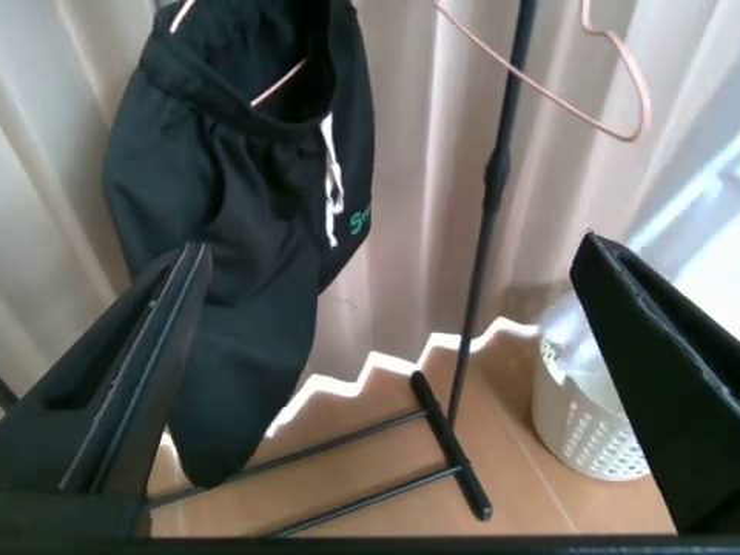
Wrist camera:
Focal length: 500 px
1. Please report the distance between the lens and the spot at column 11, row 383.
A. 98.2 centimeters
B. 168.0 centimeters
A
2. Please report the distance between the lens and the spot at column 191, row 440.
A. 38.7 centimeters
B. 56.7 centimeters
B
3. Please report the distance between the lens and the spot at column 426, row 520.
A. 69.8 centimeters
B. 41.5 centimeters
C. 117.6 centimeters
C
